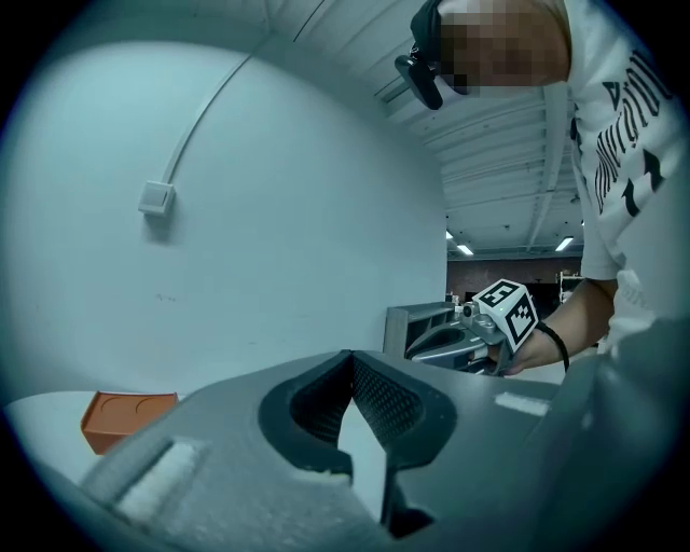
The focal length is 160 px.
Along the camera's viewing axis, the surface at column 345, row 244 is 28.5 inches out.
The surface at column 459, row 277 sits 199.5 inches from the camera.
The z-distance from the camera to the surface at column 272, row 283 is 21.0 inches.
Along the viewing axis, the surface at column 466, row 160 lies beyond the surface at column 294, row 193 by 32.4 inches.
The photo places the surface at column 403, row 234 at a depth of 39.9 inches.
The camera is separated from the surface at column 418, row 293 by 45.2 inches.
